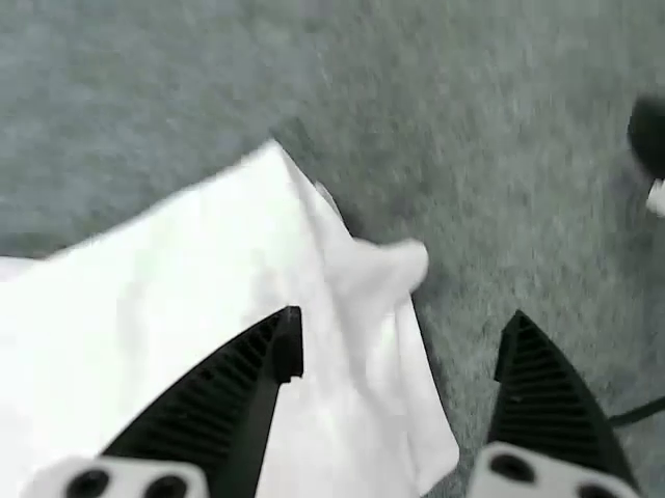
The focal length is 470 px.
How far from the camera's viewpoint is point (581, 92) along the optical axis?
0.901ft

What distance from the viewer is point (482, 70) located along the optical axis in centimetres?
26.6

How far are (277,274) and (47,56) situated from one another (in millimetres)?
154

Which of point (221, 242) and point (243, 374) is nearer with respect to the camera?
point (243, 374)

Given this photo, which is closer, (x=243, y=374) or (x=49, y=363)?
(x=243, y=374)

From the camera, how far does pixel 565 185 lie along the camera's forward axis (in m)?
0.26

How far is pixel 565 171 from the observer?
10.33 inches

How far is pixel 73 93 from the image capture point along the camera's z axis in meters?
0.23

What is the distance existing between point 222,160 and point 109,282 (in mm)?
79

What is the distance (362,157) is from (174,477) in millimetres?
197

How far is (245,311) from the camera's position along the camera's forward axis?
9.01 inches

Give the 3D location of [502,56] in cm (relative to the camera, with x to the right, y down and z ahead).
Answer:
(10.3, -10.7, 27.0)

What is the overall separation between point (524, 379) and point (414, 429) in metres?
0.14

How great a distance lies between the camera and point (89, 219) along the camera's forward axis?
223 millimetres

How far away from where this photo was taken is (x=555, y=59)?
275 mm

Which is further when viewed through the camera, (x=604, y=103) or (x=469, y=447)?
(x=604, y=103)

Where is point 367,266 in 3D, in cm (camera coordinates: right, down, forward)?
(2.4, 1.1, 23.9)
